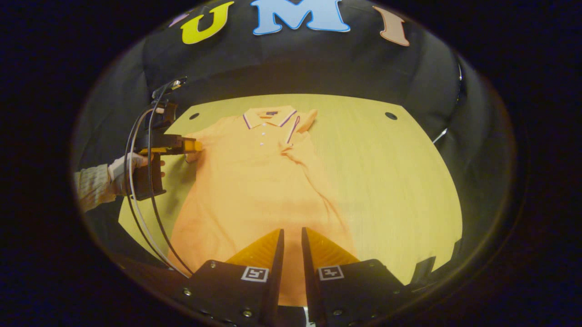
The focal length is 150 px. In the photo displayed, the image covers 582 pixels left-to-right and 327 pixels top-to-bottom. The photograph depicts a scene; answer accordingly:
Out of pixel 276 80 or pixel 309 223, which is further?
pixel 276 80

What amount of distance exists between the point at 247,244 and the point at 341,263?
0.575ft

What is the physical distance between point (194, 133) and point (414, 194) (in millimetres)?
661

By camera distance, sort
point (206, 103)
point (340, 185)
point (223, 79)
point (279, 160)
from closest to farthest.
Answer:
point (340, 185) < point (279, 160) < point (223, 79) < point (206, 103)

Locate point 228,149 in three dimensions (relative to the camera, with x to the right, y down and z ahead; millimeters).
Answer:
(-164, -52, 349)

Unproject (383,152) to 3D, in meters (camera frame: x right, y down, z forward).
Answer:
(0.239, -0.043, 0.324)

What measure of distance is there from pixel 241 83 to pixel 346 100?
1.598ft

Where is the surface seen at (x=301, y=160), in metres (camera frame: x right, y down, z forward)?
(0.020, -0.017, 0.301)

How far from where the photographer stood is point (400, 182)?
26.0 centimetres

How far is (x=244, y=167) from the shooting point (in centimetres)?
30.3

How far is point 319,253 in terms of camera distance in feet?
0.311

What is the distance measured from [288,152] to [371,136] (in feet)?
0.840

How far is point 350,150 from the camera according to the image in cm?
33.6

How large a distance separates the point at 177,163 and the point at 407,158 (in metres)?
0.660

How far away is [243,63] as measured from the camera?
0.448 m

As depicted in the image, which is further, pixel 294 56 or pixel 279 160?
pixel 294 56

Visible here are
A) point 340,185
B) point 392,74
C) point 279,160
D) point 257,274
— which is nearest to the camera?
point 257,274

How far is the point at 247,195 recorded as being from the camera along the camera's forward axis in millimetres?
258

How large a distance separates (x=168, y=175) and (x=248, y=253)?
0.386 meters

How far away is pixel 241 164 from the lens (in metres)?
0.311

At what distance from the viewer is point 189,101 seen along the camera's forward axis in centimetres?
62.9

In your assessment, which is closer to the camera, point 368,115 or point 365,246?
point 365,246

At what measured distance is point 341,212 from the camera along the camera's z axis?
22.3 cm
